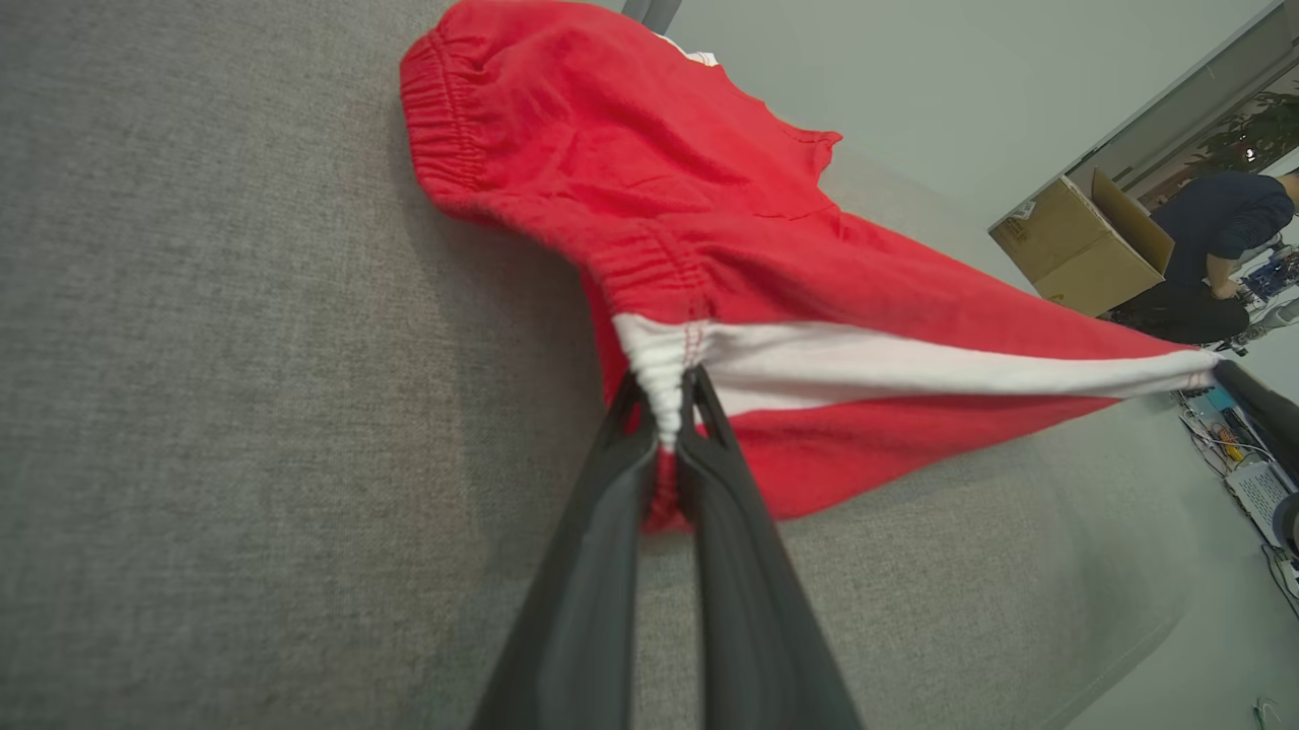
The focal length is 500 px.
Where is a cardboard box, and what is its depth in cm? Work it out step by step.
Pixel: (1082, 242)
Endpoints: (1043, 192), (1131, 297)
Span in pixels = sqrt((1131 - 1043)^2 + (297 - 192)^2) = 137 px
Physical span ≈ 27.1 cm
Depth = focal length * physical span / span in pixels = 500 * 27.1 / 137 = 98.9 cm
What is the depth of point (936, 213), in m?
0.463
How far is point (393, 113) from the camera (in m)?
0.162
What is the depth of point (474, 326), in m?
0.139
